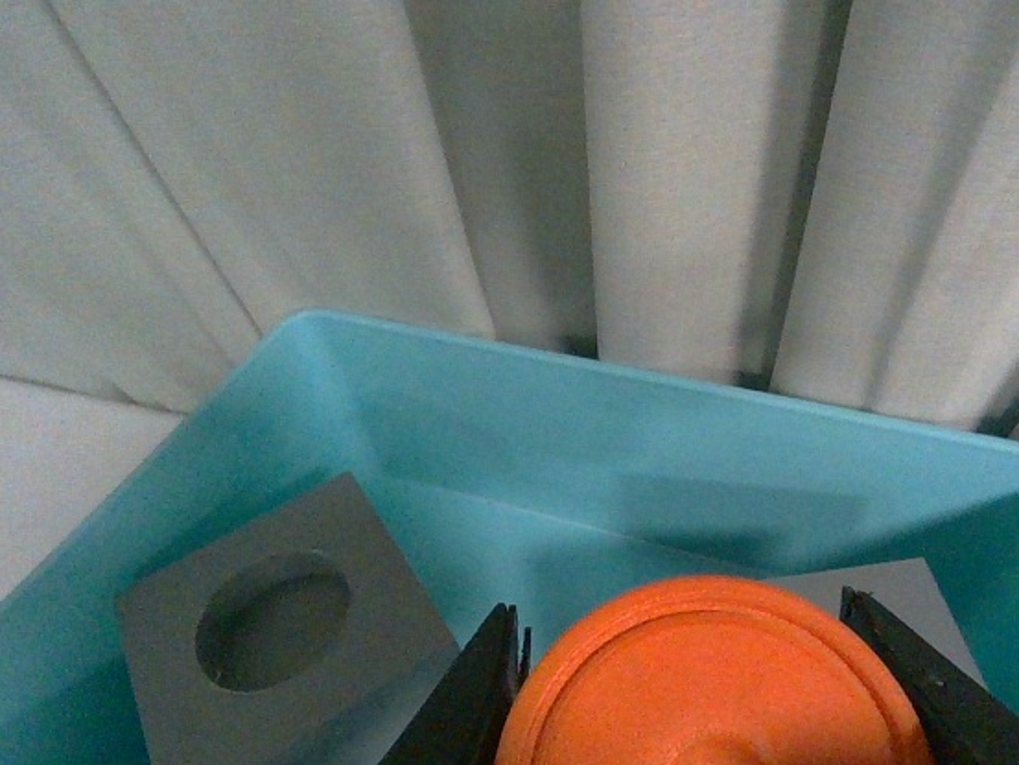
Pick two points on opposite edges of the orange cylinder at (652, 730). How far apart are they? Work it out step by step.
Real span ≈ 4.4 cm
Edges: (505, 730), (922, 730)
Span in pixels = 922 - 505 = 417 px
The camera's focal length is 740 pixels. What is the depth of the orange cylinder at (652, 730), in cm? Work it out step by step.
Distance from the camera = focal length × real span / span in pixels = 740 × 4.4 / 417 = 7.8 cm
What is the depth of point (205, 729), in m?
0.213
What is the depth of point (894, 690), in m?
0.079
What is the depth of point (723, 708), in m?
0.077
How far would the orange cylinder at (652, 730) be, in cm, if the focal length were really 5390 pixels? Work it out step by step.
Distance from the camera = focal length × real span / span in pixels = 5390 × 4.4 / 417 = 56.9 cm
